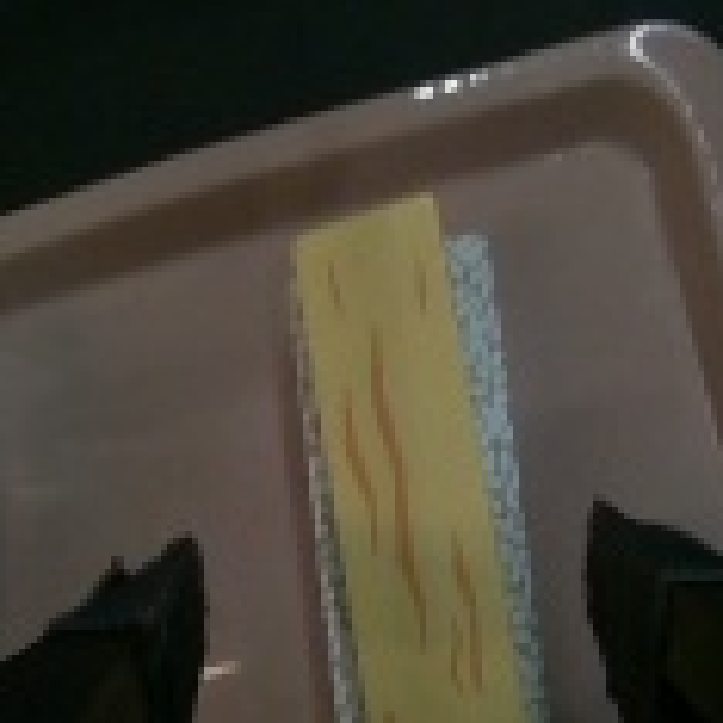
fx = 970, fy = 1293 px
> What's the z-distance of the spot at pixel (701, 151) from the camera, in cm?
18.5cm.
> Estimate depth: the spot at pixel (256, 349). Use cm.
19.6cm.
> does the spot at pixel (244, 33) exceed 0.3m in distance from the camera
No.
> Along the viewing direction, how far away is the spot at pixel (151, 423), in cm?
19.6cm.
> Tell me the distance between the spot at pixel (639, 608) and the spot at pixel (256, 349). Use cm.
9.5cm.
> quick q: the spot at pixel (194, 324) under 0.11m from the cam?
No.
